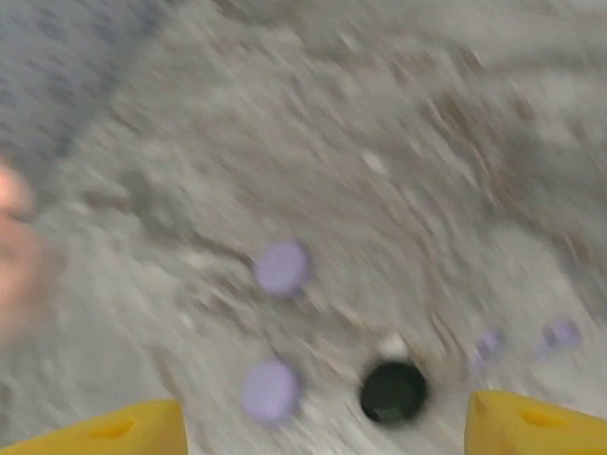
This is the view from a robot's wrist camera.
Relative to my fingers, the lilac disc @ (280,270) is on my left.
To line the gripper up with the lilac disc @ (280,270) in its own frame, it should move 3 centimeters left and 20 centimeters down.
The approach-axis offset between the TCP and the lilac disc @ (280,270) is 35 centimeters.
